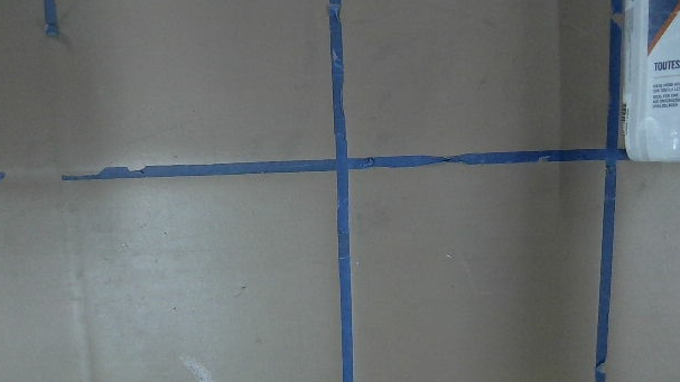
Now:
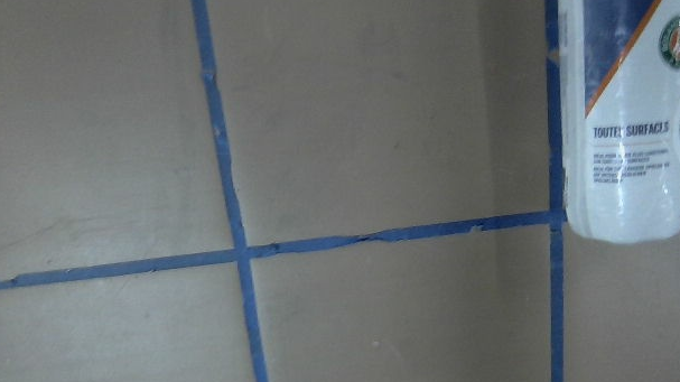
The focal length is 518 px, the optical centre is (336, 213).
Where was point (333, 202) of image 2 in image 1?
[424, 124]
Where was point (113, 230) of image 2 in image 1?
[236, 133]
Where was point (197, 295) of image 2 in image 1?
[299, 198]
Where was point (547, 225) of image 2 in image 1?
[603, 161]
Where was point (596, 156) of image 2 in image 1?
[655, 86]
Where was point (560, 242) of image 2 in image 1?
[614, 177]
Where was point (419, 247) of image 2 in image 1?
[494, 171]
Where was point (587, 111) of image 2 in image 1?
[649, 50]
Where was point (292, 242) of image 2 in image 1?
[386, 157]
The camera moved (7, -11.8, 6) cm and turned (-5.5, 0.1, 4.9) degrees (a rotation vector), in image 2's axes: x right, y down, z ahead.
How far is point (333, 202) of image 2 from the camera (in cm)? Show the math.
Same point in image 1: (424, 124)
Lens distortion: small
With the camera's turn undone = (424, 124) rotated by (5.5, -0.1, -4.9) degrees = (415, 64)
Parallax in y = 64 - 202 = -138 px
Pixels from centre = 64 - 213 = -149 px
Depth = (focal length * move down - pixels from centre * move ahead) / parallax = (518 * (-11.8) - (-149) * 6) / (-138) = (-6112.4 - (-894)) / (-138) = -5218.4 / (-138) = 37.8 cm
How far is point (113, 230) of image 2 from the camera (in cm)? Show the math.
Same point in image 1: (236, 133)
Lens distortion: small
With the camera's turn undone = (236, 133) rotated by (5.5, -0.1, -4.9) degrees = (224, 90)
Parallax in y = 90 - 230 = -140 px
Pixels from centre = 90 - 213 = -123 px
Depth = (focal length * move down - pixels from centre * move ahead) / parallax = (518 * (-11.8) - (-123) * 6) / (-140) = (-6112.4 - (-738)) / (-140) = -5374.4 / (-140) = 38.4 cm
